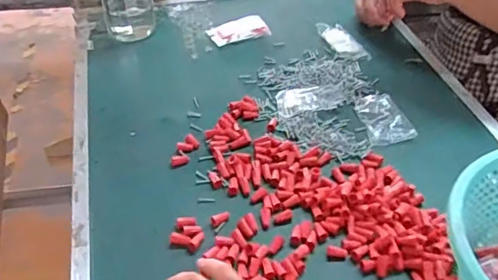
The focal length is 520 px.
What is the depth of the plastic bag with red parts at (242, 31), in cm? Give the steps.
Edges: (210, 39), (266, 23)
Real size ~ 10.4 cm
Size in the image = sqrt((266 - 210)**2 + (39 - 23)**2) = 58 px
Distance from the camera = focal length * real size / size in the image = 520 * 10.4 / 58 = 93.2 cm
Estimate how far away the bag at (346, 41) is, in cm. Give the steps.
Edges: (319, 22), (358, 59)
Real size ~ 9.5 cm
Size in the image = sqrt((358 - 319)**2 + (59 - 22)**2) = 54 px
Distance from the camera = focal length * real size / size in the image = 520 * 9.5 / 54 = 91.5 cm
